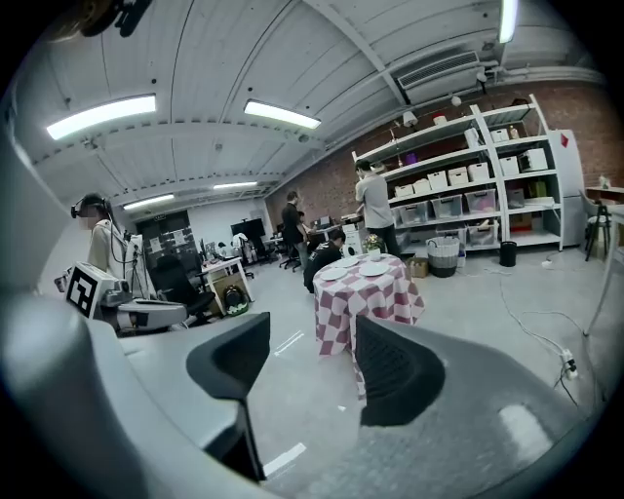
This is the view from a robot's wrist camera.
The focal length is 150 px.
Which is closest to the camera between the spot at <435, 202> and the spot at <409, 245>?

The spot at <435, 202>

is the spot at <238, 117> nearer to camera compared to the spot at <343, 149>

Yes

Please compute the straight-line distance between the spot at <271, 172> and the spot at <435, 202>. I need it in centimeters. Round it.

432 centimetres

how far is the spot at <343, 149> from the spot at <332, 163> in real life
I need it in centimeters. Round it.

42 centimetres

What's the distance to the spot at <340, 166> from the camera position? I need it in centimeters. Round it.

316 centimetres

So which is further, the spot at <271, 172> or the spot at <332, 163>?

The spot at <271, 172>

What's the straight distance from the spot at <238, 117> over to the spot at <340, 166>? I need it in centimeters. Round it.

232 centimetres

